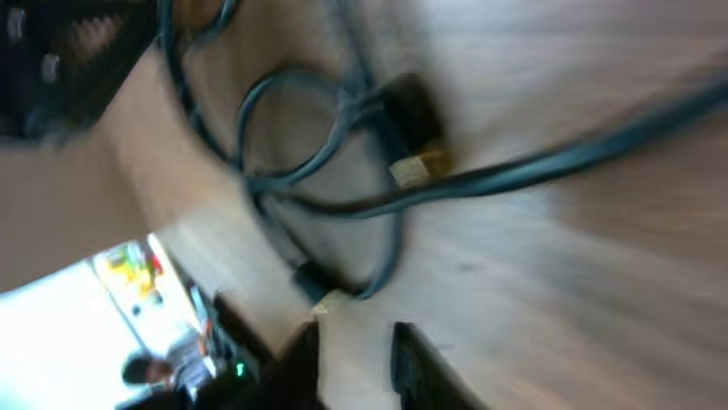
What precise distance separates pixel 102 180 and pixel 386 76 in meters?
0.82

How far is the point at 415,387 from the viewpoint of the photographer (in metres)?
0.07

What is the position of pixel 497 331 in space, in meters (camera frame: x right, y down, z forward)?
(0.047, 0.044, 0.126)

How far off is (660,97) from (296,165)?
0.14 metres

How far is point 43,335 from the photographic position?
1.97 meters

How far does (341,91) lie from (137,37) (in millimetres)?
132

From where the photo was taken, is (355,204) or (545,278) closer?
(545,278)

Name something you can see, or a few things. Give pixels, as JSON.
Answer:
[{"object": "cables", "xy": [546, 169]}]

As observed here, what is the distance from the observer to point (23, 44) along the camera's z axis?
167 millimetres

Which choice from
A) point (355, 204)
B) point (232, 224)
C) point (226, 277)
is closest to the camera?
point (355, 204)

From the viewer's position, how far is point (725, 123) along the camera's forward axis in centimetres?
6.1

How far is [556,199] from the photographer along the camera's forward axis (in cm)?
8.9

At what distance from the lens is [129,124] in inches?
18.08

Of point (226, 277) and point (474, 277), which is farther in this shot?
point (226, 277)

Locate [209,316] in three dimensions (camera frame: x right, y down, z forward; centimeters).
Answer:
(-21.7, 16.1, 53.0)

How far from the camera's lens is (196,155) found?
29.9cm

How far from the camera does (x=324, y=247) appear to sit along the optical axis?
0.20 metres

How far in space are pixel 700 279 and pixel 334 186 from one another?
0.12m
